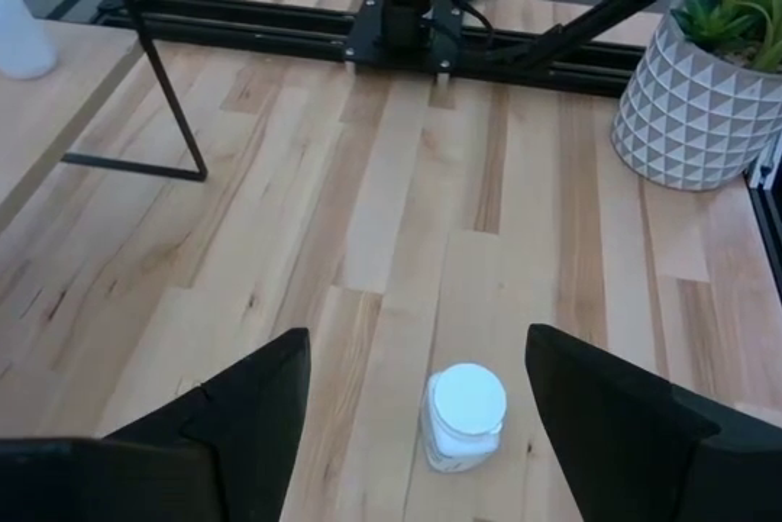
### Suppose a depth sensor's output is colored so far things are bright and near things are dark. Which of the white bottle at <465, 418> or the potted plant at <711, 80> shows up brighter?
the potted plant

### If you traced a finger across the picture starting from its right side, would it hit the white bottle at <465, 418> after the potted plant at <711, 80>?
yes

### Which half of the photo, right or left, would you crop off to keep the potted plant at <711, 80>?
left

